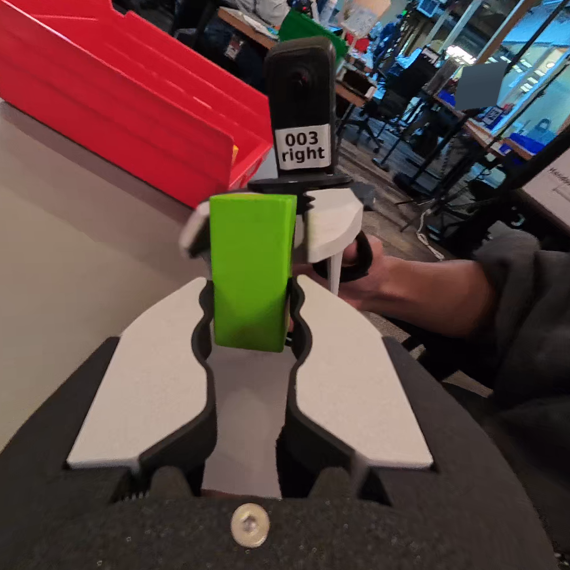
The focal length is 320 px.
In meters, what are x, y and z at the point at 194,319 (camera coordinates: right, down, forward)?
(-0.029, 0.011, 0.097)

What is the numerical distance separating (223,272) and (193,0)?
8.057 feet

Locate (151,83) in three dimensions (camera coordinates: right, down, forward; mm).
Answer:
(-207, -304, 484)

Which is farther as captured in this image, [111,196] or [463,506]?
[111,196]

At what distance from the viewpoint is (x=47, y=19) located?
0.369m

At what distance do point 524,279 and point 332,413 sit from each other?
1.324ft

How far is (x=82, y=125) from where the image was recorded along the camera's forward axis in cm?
34.2

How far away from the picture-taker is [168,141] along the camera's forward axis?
0.328 metres

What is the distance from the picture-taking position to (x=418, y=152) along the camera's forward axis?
490.2 centimetres

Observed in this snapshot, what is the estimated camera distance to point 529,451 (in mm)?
299

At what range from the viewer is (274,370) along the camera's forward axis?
0.916ft

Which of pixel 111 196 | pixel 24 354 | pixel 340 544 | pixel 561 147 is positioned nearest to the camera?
pixel 340 544

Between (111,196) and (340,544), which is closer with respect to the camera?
(340,544)

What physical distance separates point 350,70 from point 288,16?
342 millimetres

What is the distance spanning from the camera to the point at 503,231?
10.160 feet

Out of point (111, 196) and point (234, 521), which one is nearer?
point (234, 521)

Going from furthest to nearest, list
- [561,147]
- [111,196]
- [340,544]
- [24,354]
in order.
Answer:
[561,147], [111,196], [24,354], [340,544]

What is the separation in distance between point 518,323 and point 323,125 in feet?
1.046

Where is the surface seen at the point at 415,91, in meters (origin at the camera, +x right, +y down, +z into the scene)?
(1.402, -2.120, 3.837)

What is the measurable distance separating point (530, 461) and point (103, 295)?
0.393 m

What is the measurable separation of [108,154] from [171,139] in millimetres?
92

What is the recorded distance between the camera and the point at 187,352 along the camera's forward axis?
8.4cm

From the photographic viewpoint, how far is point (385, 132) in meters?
5.124
